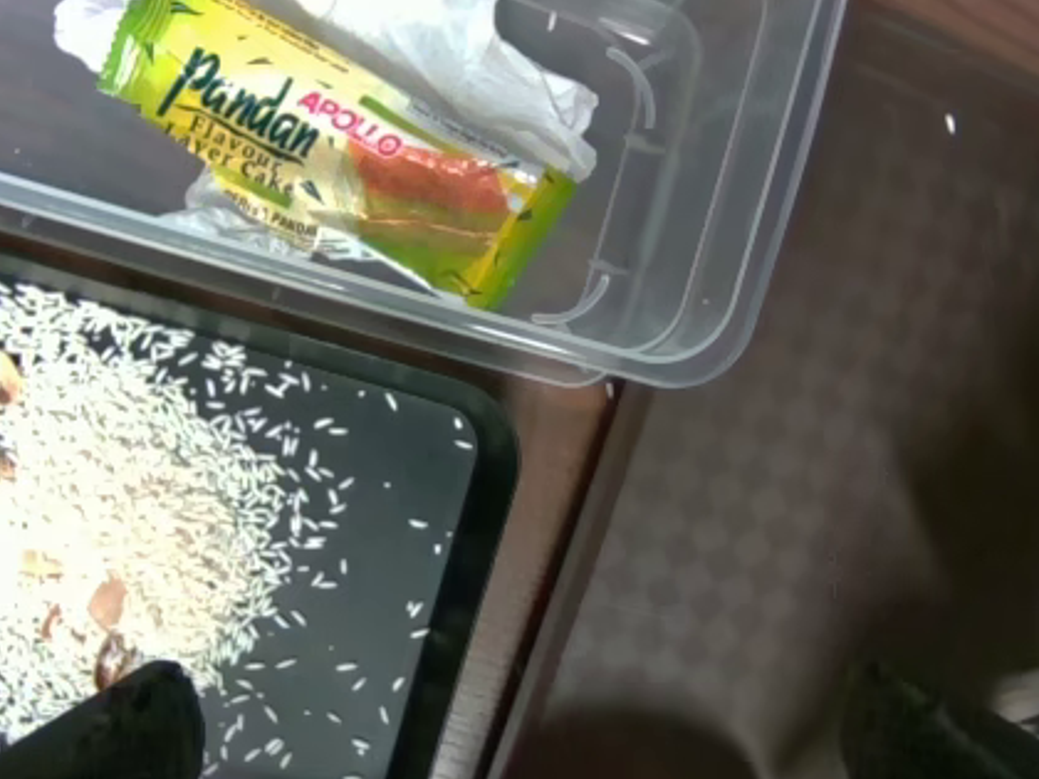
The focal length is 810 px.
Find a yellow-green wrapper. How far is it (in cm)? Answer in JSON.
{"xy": [327, 152], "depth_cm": 24.6}
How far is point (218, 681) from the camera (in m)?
0.282
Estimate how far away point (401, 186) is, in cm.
25.3
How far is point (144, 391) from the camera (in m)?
0.274
